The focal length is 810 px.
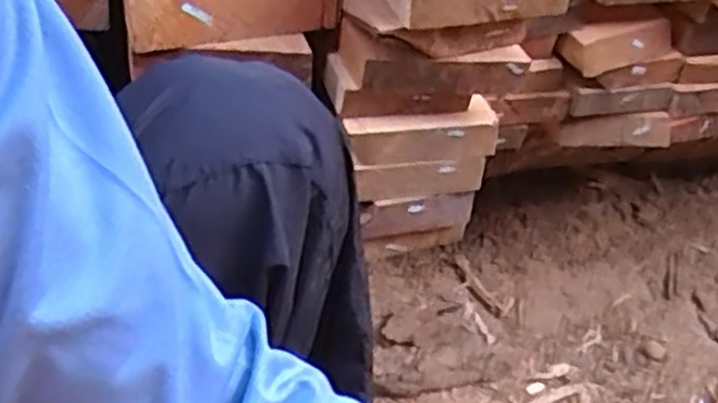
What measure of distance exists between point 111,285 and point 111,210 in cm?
2.6

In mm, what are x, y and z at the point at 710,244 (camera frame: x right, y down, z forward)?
(464, 56, 1066)

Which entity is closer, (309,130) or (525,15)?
(309,130)

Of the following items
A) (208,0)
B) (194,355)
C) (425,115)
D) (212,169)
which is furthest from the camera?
(425,115)

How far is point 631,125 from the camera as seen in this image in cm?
81.7

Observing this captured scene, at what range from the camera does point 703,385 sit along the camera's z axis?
921 mm

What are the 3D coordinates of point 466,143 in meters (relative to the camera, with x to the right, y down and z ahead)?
(0.081, -0.044, 0.609)

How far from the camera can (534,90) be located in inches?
30.33

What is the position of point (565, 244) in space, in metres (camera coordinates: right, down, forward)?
(0.262, 0.054, 1.031)

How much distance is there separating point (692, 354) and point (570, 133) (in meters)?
0.325

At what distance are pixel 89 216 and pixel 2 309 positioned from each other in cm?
3.9

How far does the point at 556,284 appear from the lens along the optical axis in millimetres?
965

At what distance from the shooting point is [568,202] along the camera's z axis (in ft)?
3.482

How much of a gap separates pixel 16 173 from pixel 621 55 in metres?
0.635

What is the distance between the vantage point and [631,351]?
0.919 m

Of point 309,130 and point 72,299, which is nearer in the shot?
point 72,299

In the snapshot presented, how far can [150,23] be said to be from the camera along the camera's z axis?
524mm

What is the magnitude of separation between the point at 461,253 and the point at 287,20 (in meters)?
0.474

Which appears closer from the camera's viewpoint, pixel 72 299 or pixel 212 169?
pixel 72 299

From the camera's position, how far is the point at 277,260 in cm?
35.3

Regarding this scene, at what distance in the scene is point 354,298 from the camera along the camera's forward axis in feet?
1.477

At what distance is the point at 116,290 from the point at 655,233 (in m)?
0.914

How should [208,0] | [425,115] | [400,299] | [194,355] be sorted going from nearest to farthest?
[194,355] → [208,0] → [425,115] → [400,299]
